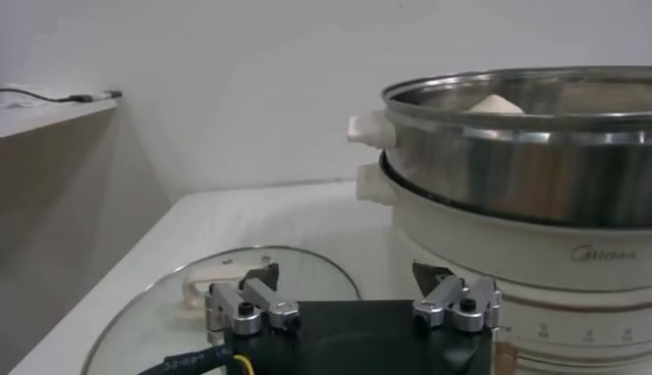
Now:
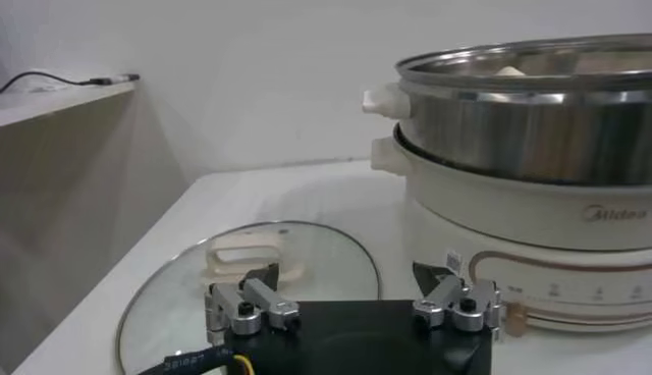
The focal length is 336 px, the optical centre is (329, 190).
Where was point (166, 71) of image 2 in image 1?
[150, 90]
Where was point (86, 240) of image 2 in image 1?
[62, 261]
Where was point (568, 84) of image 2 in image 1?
[553, 123]
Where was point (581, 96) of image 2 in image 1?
[566, 136]
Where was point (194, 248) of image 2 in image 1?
[170, 275]
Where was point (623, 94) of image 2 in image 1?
[608, 135]
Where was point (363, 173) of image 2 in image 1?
[350, 195]
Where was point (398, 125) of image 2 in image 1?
[384, 153]
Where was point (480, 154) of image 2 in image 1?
[466, 189]
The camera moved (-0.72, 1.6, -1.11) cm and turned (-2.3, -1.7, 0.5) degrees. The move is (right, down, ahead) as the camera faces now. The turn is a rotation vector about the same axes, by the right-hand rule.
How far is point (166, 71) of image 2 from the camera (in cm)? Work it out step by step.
Same point in image 1: (150, 90)
Lens distortion: small
With the camera's turn undone = (150, 90) rotated by (2.3, 1.7, -0.5) degrees = (160, 78)
Disparity in y = 78 - 71 = 7 px, too small to triangulate
Depth by eye ≈ 65.1 cm
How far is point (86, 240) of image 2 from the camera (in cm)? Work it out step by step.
Same point in image 1: (62, 261)
Lens distortion: small
With the camera's turn undone = (62, 261) rotated by (2.3, 1.7, -0.5) degrees = (80, 248)
Disparity in y = 248 - 240 = 8 px, too small to triangulate
Depth by eye ≈ 82.8 cm
